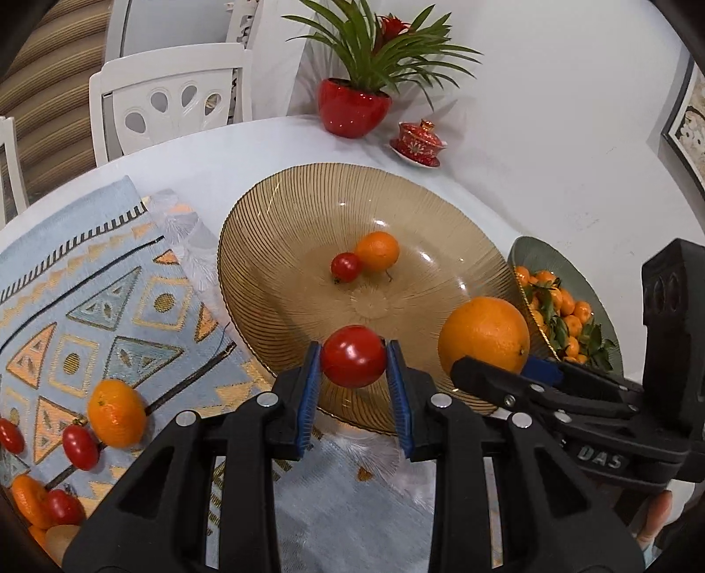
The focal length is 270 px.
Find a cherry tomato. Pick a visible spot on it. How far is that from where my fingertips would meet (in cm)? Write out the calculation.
Where the fingertips would meet: pixel (351, 353), depth ≈ 13.1 cm
Cherry tomato: pixel (354, 362), depth ≈ 10.7 cm
Forward = object depth - fingertip depth = 10.7 - 13.1 = -2.4 cm
Right of the fingertips ≈ 0.1 cm
Down from the fingertips ≈ -0.2 cm
Distance = sqrt(forward^2 + right^2 + down^2) = sqrt((-2.4)^2 + 0.1^2 + (-0.2)^2) = 2.4 cm
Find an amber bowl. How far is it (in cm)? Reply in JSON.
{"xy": [273, 212], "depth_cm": 22.5}
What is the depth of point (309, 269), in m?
0.251
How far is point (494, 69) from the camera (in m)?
0.370
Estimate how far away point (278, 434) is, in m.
0.067
